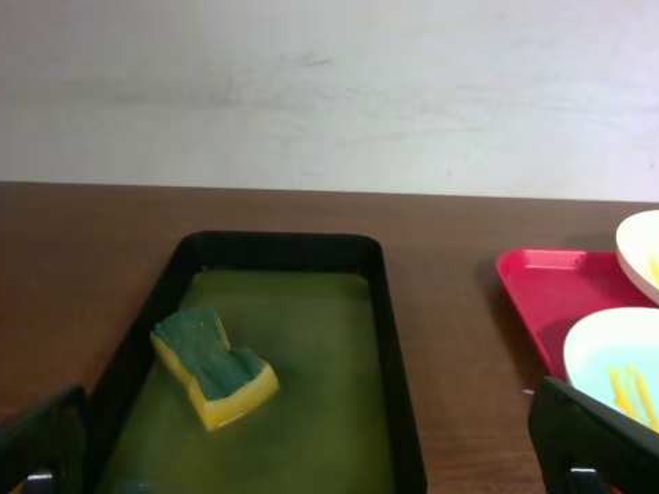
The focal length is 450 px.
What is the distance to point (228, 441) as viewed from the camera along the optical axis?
0.903 ft

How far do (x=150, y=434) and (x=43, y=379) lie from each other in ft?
0.348

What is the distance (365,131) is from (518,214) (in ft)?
0.727

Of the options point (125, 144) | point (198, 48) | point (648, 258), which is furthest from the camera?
point (125, 144)

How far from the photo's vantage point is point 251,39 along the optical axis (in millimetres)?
528

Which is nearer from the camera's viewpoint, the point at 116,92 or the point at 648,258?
the point at 648,258

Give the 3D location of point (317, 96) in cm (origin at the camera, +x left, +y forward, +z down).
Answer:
(1.5, 55.9, -18.9)

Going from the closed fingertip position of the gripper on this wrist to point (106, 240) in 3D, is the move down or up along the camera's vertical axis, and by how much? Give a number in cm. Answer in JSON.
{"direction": "up", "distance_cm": 4.1}

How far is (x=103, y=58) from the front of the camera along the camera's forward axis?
1.776 feet

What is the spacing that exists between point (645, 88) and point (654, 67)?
0.077ft

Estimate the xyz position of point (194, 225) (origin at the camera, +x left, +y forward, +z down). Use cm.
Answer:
(16.2, 52.7, -2.5)

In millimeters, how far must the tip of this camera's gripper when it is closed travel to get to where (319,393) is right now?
225

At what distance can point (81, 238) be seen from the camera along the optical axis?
1.625ft

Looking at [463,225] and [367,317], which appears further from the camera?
[463,225]

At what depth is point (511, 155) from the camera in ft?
1.941

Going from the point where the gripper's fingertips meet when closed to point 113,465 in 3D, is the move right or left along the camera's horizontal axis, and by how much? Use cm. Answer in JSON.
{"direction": "left", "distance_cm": 12.3}

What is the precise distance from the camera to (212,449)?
26.9 centimetres

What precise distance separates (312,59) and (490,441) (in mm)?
450

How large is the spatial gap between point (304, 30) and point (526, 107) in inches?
11.40

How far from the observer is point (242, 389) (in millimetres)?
286

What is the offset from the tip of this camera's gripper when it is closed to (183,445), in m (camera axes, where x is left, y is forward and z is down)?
(0.086, 0.176, 0.089)

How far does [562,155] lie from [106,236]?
577 millimetres

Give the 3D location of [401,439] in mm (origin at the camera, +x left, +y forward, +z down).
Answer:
(-42, 263, 114)

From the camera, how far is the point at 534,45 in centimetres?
52.7

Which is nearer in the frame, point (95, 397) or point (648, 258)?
point (95, 397)

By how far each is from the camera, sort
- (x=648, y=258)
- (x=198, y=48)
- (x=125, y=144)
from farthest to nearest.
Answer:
(x=125, y=144) > (x=198, y=48) > (x=648, y=258)

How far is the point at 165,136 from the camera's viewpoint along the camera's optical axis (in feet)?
1.930
